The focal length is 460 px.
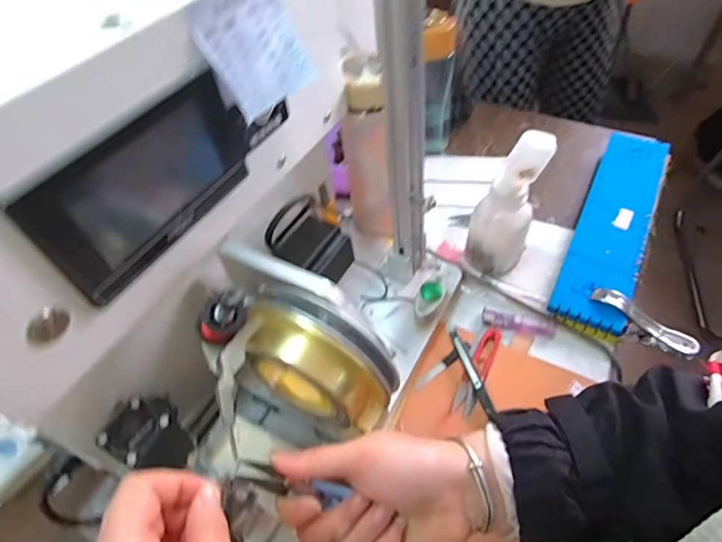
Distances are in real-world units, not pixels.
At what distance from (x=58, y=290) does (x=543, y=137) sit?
388 millimetres

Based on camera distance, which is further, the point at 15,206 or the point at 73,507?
the point at 73,507

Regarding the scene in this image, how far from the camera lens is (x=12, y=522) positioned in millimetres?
416

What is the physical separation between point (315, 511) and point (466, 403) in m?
0.216

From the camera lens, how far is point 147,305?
354 millimetres

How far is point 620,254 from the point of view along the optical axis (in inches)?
20.44

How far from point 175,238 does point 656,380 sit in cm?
34.8

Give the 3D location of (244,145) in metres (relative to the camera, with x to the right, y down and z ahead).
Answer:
(-0.083, -0.091, 0.342)

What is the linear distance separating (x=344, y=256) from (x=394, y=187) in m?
0.085

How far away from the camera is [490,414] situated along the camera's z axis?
428 millimetres

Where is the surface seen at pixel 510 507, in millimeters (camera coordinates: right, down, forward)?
(94, 148, 281)

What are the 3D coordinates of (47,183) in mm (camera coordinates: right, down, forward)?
(-155, -44, 244)

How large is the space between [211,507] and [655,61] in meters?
2.165

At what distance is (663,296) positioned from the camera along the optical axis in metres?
1.162

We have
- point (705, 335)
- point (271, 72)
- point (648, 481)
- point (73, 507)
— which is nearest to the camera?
point (648, 481)

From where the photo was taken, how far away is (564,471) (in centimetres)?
27.6

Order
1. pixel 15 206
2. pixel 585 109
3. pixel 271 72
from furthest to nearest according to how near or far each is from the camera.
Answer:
1. pixel 585 109
2. pixel 271 72
3. pixel 15 206

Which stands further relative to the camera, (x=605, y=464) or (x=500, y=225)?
(x=500, y=225)

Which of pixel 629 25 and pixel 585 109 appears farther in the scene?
pixel 629 25

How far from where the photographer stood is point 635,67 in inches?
69.88

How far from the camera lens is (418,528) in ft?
0.921

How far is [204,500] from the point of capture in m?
0.252

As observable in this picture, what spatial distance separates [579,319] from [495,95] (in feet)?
1.957
